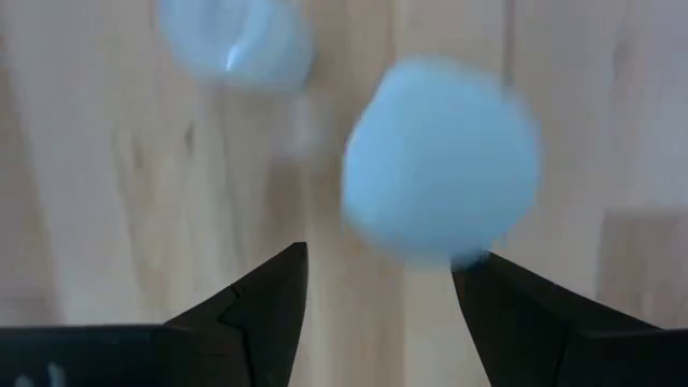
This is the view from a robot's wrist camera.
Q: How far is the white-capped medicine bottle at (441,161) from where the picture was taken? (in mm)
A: 69 mm
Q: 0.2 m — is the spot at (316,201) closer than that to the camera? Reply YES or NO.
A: YES
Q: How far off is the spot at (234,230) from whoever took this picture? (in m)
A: 0.165 m
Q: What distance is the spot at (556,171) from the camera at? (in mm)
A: 149 mm
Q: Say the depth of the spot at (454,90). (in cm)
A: 6.7 cm
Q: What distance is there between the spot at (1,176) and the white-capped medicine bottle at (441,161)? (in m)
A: 0.213 m
